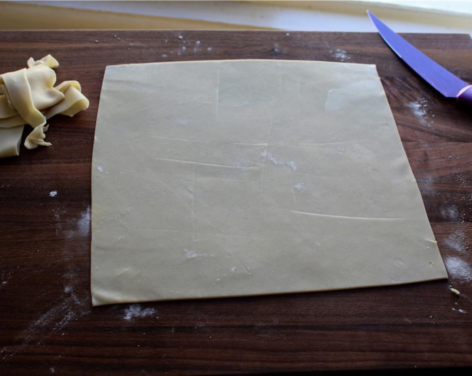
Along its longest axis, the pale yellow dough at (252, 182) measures 33.0 cm.
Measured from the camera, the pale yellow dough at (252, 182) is 65.1 cm away.
